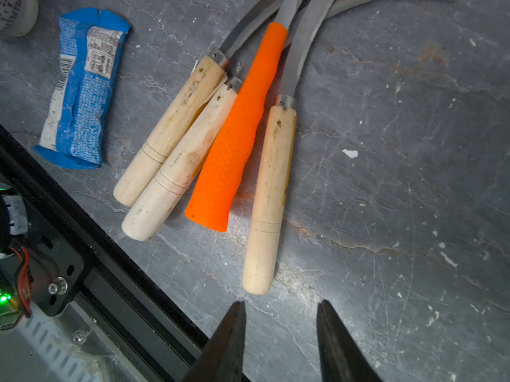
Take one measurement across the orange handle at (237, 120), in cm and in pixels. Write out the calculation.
Real size: about 13.7 cm
Opposite edges: (204, 226), (265, 32)
Apparent size = sqrt((265 - 204)^2 + (226 - 32)^2) = 203 px
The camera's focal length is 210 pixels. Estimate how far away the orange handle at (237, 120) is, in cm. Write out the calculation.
Distance from the camera = focal length * real size / apparent size = 210 * 13.7 / 203 = 14.2 cm
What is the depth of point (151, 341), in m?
0.194
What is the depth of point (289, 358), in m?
0.174
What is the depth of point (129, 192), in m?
0.168
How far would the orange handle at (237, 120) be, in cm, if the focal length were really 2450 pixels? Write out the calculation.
Distance from the camera = focal length * real size / apparent size = 2450 * 13.7 / 203 = 165.3 cm
